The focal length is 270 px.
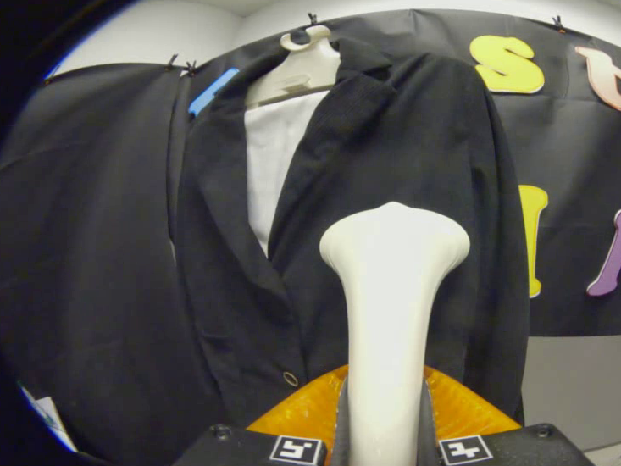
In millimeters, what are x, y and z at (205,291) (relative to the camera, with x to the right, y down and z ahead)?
(-143, 82, 333)

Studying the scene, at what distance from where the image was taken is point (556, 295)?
45.9 cm

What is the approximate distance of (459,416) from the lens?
6.7cm

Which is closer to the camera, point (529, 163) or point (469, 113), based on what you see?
point (469, 113)

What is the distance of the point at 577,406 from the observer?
134 mm

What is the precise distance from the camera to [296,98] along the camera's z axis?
0.903 feet

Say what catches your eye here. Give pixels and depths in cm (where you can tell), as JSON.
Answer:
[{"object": "pale hanger form", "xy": [302, 69]}, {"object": "black jacket", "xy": [388, 146], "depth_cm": 22.9}, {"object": "white garment steamer", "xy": [388, 306], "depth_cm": 11.7}, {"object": "white shirt", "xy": [274, 161], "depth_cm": 28.6}, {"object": "grey cabinet", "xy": [618, 391]}]

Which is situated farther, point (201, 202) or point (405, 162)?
point (201, 202)

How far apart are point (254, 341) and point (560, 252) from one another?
0.680 meters

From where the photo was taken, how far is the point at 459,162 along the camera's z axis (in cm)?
21.1

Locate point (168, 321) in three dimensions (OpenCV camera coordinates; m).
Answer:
(-0.527, 0.322, 0.815)

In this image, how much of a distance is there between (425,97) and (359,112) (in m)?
0.072

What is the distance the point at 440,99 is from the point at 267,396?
0.440 meters

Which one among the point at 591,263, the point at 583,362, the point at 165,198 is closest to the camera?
the point at 583,362

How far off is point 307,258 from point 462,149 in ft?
0.618

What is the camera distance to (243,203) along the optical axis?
0.973ft

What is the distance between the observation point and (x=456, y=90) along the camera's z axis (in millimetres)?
217

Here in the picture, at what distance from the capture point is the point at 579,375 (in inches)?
7.21
